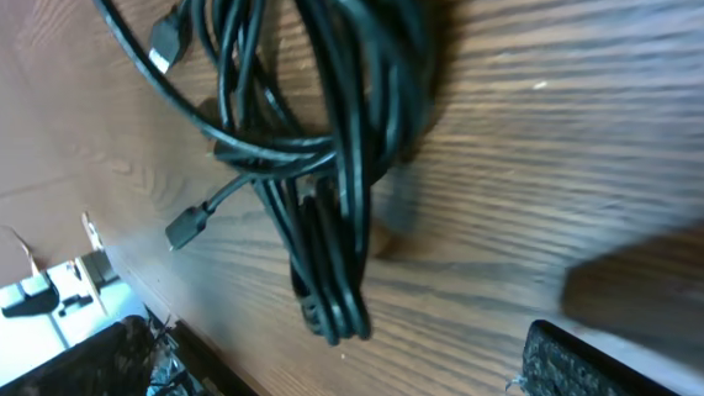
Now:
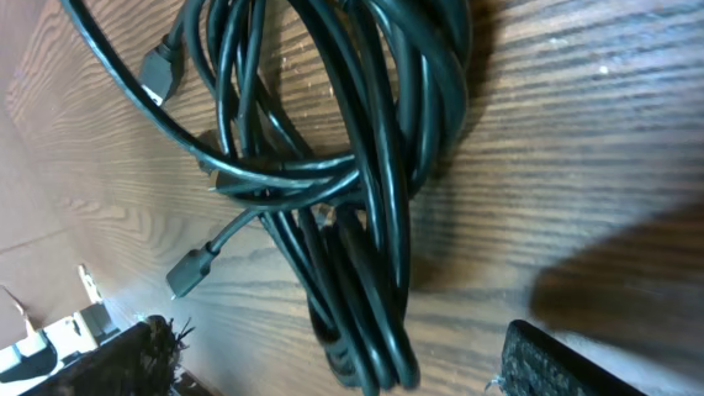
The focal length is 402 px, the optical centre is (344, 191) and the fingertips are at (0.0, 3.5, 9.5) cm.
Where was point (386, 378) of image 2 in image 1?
[344, 328]
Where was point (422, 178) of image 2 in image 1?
[387, 163]
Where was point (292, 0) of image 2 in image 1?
out of view
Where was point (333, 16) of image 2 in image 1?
[324, 11]
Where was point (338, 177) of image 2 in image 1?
[320, 154]
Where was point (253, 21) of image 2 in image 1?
[255, 5]
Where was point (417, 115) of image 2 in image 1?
[384, 111]
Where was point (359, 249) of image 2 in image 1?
[329, 219]
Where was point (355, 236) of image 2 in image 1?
[328, 207]
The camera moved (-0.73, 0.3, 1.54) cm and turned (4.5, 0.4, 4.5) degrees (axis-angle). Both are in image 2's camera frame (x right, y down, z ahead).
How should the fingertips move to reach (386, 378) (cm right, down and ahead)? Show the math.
Same point in image 1: (344, 328)
Lens distortion: small
With the camera's turn undone = (344, 328) rotated by (-4.5, -0.4, -4.5) degrees = (353, 364)
Shift in x = 353 - 386 = -33 px
Pixels from centre = 353 - 344 = 9 px
Depth = (focal length × move right - pixels from centre × move ahead) / shift = (402 × (-0.73) - 9 × 1.54) / (-33) = (-293.46 - 13.86) / (-33) = -307.32 / (-33) = 9.3 cm
Right of the camera = (x - centre x) × depth / focal length = (386 - 344) × 9.3 / 402 = 1.0 cm
Down from the camera = (y - centre y) × depth / focal length = (378 - 191) × 9.3 / 402 = 4.3 cm
Offset = (right, down, depth) - fingertips = (1.0, 4.3, 9.3) - (0.0, 3.5, 9.5) = (1.0, 0.8, -0.2) cm
Between the fingers? yes
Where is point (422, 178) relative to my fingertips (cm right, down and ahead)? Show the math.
Same point in image 1: (387, 163)
Lens distortion: small
With the camera's turn undone = (387, 163) rotated by (-4.5, -0.4, -4.5) degrees = (383, 191)
Shift in x = 383 - 422 = -39 px
Pixels from centre = 383 - 344 = 39 px
Depth = (focal length × move right - pixels from centre × move ahead) / shift = (402 × (-0.73) - 39 × 1.54) / (-39) = (-293.46 - 60.06) / (-39) = -353.52 / (-39) = 9.1 cm
Right of the camera = (x - centre x) × depth / focal length = (422 - 344) × 9.1 / 402 = 1.8 cm
Down from the camera = (y - centre y) × depth / focal length = (178 - 191) × 9.1 / 402 = -0.3 cm
Offset = (right, down, depth) - fingertips = (1.8, -0.3, 9.1) - (0.0, 3.5, 9.5) = (1.8, -3.8, -0.4) cm
Between the fingers? no
